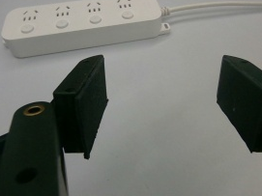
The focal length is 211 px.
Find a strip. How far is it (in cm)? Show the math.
Location: (83, 22)
Endpoints: (1, 36), (160, 11)
Size in the image = sqrt((160 - 1)^2 + (36 - 11)^2) = 161 px
Real size: about 20.1 cm
Depth = focal length * real size / size in the image = 211 * 20.1 / 161 = 26.3 cm
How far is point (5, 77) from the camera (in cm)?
25.4
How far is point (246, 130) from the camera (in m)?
0.09
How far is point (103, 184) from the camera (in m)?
0.18
